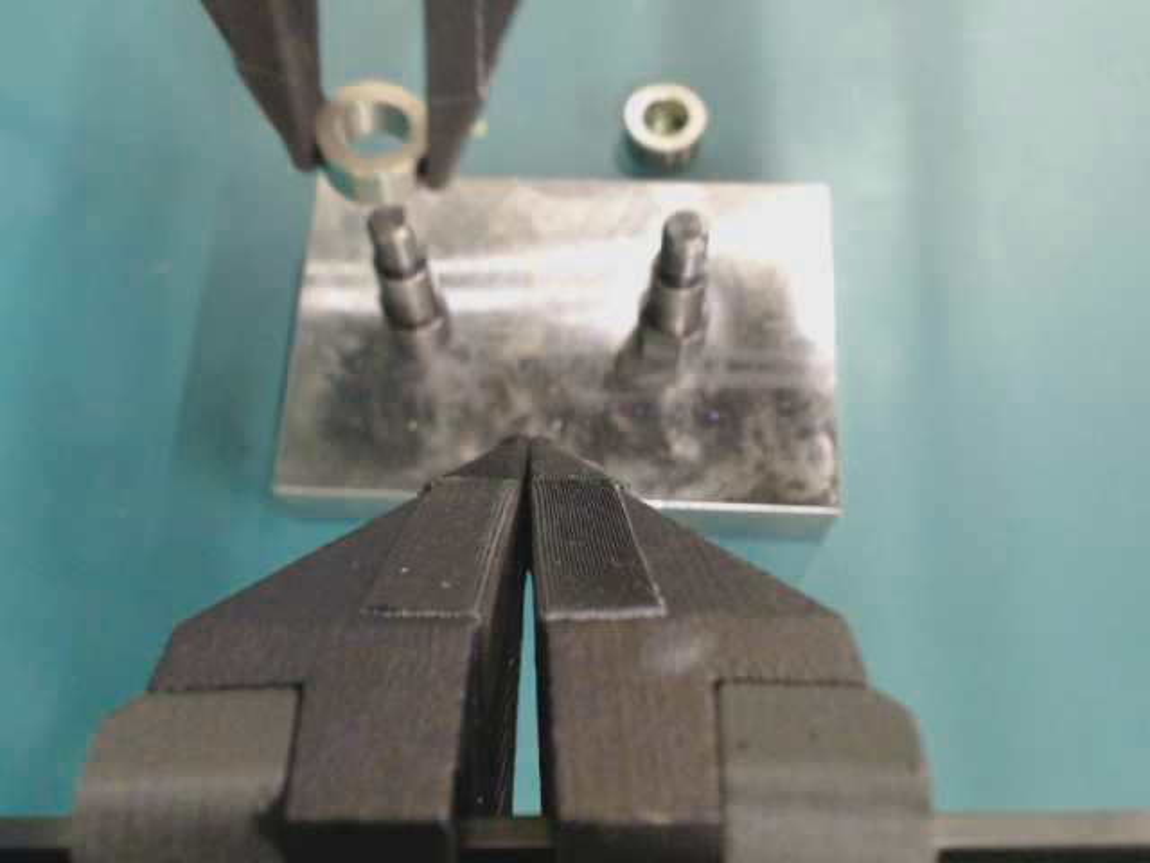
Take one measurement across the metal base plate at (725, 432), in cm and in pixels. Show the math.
True span ~ 14.6 cm
Opposite edges: (293, 345), (832, 358)
Span in pixels = sqrt((832 - 293)**2 + (358 - 345)**2) = 539 px
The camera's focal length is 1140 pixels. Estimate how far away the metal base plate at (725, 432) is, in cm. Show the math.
Distance from the camera = focal length * true span / span in pixels = 1140 * 14.6 / 539 = 30.9 cm
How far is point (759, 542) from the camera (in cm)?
31.0
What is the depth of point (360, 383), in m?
0.308
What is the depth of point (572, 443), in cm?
29.9
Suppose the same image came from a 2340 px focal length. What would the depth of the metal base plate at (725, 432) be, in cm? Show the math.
Distance from the camera = focal length * true span / span in pixels = 2340 * 14.6 / 539 = 63.4 cm
